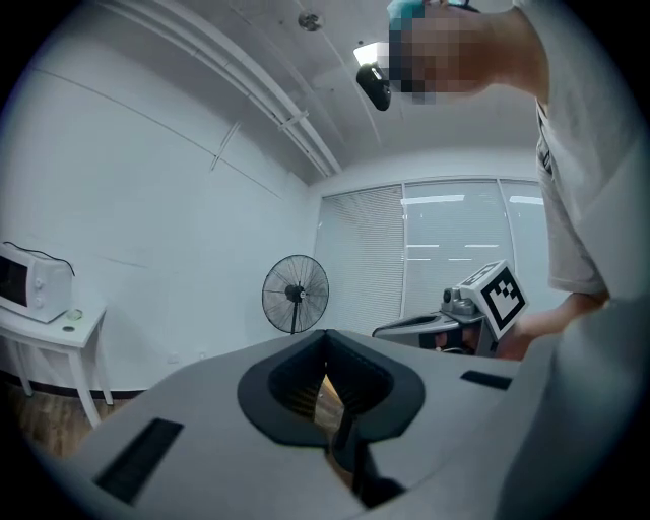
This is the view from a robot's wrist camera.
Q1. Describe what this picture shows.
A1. A wide-angle view of a white room shows a dark gripper in front, a person with a blurred face holding a device with a marker cube, a black fan, and a microwave on a white table.

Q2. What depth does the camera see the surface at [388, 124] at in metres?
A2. 1.83

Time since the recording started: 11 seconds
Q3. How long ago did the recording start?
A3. 11 seconds

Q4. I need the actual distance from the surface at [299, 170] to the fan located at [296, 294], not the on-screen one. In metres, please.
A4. 1.84

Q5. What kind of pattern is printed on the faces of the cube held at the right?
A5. Black-and-white square marker pattern

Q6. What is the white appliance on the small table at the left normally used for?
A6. Heating food

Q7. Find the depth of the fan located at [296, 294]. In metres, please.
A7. 1.54

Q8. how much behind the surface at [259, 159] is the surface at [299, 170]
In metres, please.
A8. 0.61

